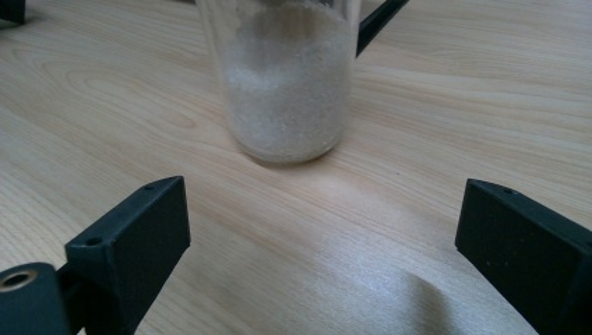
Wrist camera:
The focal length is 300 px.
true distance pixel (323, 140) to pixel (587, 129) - 125 millimetres.
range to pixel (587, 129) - 141 millimetres.
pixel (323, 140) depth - 133 millimetres.
